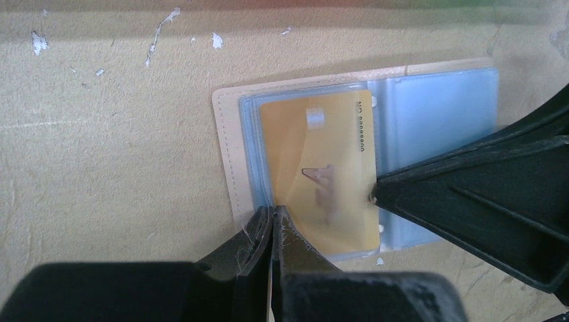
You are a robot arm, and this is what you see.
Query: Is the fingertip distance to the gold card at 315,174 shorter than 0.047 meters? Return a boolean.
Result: True
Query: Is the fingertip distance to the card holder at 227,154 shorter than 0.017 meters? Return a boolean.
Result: False
